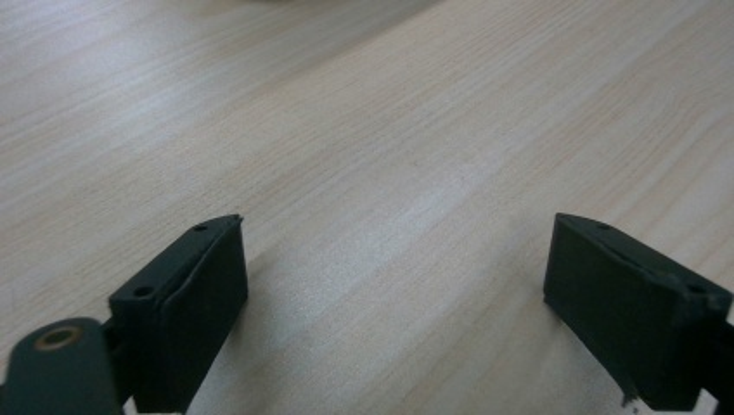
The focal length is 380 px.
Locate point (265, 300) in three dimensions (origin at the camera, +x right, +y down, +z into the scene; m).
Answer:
(-0.027, 0.025, 0.101)

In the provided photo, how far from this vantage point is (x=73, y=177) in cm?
11.9

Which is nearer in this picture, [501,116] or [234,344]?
[234,344]

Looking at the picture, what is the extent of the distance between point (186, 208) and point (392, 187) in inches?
2.51

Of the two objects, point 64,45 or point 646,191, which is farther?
point 64,45

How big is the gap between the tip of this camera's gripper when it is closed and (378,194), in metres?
0.014

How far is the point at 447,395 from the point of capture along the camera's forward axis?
0.297ft

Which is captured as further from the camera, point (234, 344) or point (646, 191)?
point (646, 191)

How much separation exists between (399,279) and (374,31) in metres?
0.107

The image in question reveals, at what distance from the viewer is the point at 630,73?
0.480ft

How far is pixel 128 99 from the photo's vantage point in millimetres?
136

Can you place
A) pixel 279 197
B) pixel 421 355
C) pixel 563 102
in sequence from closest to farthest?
pixel 421 355, pixel 279 197, pixel 563 102

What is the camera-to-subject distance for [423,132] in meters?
0.130

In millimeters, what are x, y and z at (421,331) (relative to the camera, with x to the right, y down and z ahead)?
(14, 32, 98)

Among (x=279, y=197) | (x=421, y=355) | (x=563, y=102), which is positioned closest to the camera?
(x=421, y=355)

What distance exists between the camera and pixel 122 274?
104mm

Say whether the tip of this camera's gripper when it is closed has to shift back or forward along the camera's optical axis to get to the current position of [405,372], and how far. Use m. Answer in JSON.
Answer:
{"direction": "back", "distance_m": 0.021}

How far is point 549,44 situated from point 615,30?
0.106 feet

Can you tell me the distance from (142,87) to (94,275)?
0.241 ft

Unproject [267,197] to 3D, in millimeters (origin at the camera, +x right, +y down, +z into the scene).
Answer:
(-31, -3, 116)

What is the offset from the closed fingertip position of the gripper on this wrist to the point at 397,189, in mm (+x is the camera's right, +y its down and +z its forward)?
(0, -13, 5)

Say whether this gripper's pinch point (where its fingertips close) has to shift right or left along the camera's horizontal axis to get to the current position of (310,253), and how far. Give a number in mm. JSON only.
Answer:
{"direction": "left", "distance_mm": 26}

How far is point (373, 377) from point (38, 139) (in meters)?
0.135

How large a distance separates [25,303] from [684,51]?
0.805ft

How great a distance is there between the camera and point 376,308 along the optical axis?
0.330ft

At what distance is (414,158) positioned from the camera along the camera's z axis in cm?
12.5

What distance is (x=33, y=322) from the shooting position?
98mm
